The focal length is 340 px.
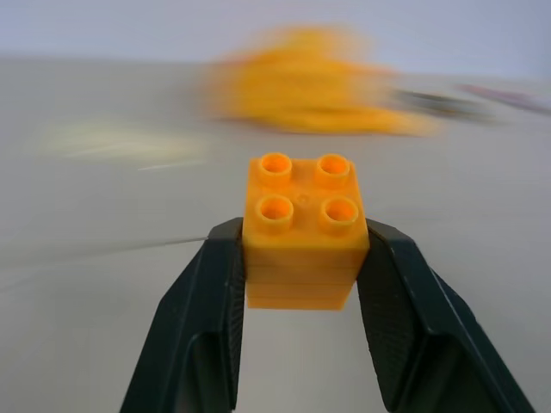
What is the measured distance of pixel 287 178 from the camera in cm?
9.3

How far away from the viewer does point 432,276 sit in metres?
0.066

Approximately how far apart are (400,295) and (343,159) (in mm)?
42

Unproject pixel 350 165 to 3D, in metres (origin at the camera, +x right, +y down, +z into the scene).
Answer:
(0.021, -0.012, 0.095)

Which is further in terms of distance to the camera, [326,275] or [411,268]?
[326,275]

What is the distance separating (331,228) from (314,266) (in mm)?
12

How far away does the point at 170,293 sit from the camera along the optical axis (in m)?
0.066

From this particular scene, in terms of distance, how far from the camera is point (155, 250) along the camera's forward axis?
0.185m

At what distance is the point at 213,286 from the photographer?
0.212 feet

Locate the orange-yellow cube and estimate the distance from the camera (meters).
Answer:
(303, 231), 0.084 meters

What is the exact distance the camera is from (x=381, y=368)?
0.072m

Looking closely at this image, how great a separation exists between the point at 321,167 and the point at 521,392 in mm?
64

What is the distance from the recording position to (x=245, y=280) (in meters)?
0.094

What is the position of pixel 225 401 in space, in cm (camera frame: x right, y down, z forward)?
(-1.0, 3.9, 6.8)

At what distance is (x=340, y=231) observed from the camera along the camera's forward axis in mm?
82
